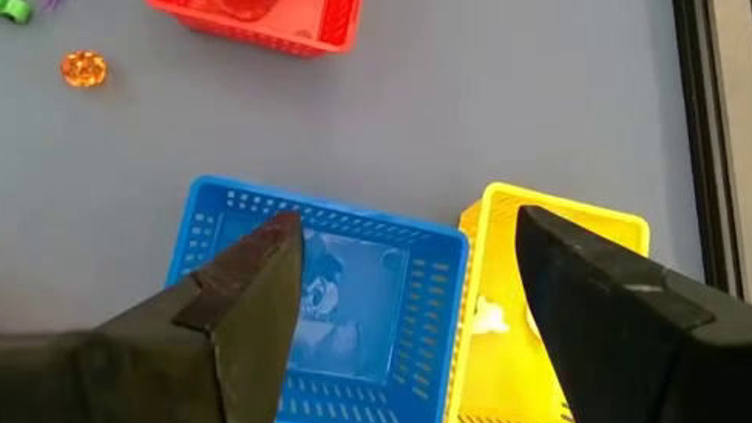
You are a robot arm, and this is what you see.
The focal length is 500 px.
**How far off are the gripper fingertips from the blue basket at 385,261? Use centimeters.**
21.8

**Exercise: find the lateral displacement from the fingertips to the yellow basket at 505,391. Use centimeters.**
right: 8.5

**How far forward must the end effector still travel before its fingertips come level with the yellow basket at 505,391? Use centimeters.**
15.5

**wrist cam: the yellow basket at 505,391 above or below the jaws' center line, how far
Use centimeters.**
down: 20.7

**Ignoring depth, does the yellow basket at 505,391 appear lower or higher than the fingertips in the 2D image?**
lower

